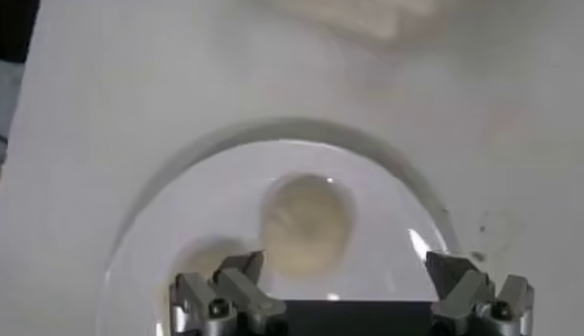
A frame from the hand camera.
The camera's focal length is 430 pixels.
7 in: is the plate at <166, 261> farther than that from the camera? yes
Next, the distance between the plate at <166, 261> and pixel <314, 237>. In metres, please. I'd say 0.131 m.
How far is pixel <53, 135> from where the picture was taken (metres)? Somewhere near 0.389 m.
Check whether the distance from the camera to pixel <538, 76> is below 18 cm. no
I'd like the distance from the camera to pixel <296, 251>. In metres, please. 0.393 m.
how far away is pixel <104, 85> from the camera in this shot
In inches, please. It's about 15.5 in away.
